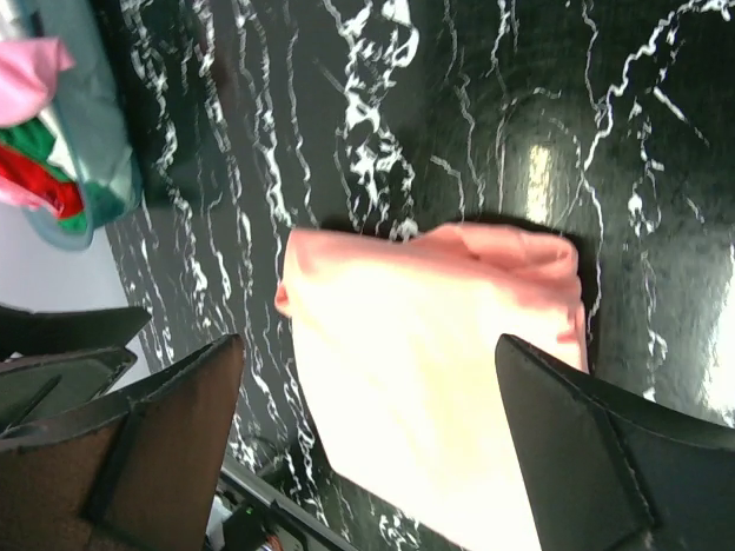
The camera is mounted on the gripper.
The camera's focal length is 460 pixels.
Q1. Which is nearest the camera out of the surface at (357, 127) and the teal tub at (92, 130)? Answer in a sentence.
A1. That would be the surface at (357, 127).

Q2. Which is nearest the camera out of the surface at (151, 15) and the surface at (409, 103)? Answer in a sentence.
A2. That would be the surface at (409, 103).

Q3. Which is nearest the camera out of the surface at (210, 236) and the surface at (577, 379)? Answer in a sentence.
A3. That would be the surface at (577, 379).

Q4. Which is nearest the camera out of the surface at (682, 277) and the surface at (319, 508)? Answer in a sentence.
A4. That would be the surface at (682, 277).

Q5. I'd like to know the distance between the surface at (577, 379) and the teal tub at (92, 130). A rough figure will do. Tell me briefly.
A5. About 50 cm.

